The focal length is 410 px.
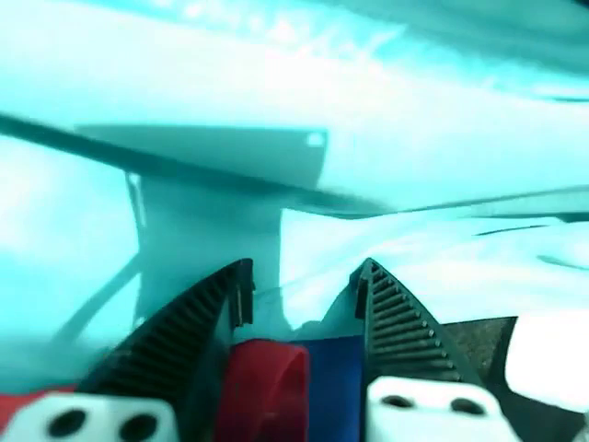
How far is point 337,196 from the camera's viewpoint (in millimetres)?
135

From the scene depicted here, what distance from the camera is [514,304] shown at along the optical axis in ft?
0.489

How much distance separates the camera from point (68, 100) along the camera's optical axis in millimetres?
115

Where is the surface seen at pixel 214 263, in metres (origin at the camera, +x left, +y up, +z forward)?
(0.025, -0.014, 0.132)

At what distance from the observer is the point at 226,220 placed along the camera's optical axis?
0.425 feet

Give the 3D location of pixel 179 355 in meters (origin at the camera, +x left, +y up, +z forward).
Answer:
(0.025, -0.029, 0.091)

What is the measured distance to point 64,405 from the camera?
0.237ft

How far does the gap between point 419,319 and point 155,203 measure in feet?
0.266

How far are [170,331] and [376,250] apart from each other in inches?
2.84

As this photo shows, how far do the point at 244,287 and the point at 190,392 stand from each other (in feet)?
0.143

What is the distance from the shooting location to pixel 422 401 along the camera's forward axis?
7.7 cm

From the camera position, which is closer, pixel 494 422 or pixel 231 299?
pixel 494 422

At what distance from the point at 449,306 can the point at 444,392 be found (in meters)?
0.069

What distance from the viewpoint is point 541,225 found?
14.3 centimetres

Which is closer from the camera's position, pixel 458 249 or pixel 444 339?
pixel 444 339

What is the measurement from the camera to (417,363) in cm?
8.9
